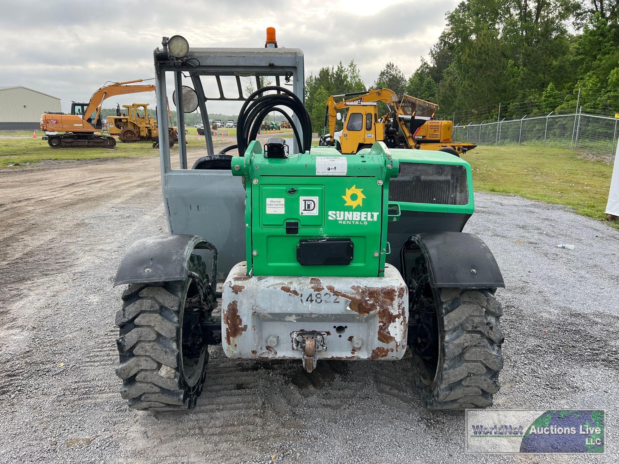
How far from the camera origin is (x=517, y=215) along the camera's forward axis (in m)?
9.55

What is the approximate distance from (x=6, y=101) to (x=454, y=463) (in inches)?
3450

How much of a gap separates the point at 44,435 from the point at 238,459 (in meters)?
1.31

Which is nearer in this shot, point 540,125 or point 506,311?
point 506,311

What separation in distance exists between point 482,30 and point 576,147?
30.1 metres

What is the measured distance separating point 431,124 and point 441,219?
666 inches

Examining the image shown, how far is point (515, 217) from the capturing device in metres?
9.34

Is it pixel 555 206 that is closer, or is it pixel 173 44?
pixel 173 44

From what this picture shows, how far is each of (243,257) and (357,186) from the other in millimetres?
1692

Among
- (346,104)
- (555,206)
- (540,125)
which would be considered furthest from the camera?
(540,125)

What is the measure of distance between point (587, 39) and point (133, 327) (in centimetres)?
4114

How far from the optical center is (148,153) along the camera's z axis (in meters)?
24.6

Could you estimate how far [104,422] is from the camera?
2881mm

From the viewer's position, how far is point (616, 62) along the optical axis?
1140 inches

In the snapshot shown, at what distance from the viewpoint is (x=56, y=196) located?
11.1m

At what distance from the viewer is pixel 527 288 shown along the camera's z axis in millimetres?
5375

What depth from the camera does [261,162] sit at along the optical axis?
8.41ft

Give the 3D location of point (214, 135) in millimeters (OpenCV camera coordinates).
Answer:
(-1294, -1315, 5785)

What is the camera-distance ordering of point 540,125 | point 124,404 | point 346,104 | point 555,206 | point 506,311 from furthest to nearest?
point 540,125 → point 346,104 → point 555,206 → point 506,311 → point 124,404

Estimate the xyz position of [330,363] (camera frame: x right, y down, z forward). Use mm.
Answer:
(173, 1103, 3582)

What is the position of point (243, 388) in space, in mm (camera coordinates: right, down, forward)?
(-497, 1185, 3217)

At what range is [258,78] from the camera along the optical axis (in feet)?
12.8

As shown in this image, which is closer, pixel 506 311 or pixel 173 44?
pixel 173 44
